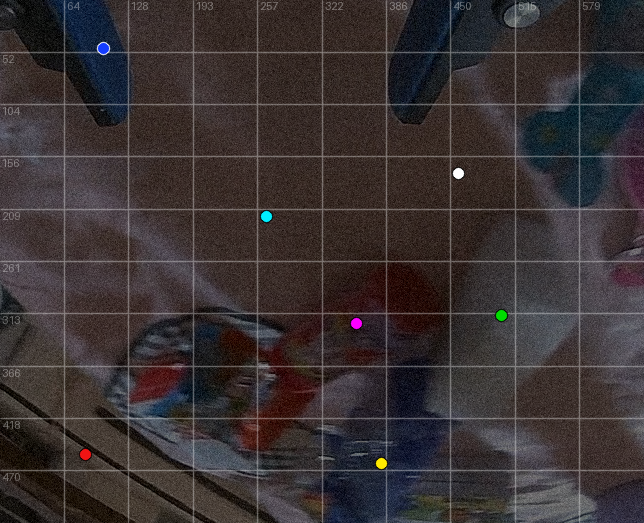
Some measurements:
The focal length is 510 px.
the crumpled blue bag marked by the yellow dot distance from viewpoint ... 0.228m.
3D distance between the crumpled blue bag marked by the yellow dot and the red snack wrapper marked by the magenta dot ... 0.069m.
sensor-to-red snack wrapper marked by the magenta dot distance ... 0.240m.
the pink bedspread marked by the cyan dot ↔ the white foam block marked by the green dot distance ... 0.110m.
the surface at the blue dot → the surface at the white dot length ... 0.145m.
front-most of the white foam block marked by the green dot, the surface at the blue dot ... The surface at the blue dot.
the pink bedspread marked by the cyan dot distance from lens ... 0.227m.
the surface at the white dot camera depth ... 0.197m.
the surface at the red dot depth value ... 1.025m.
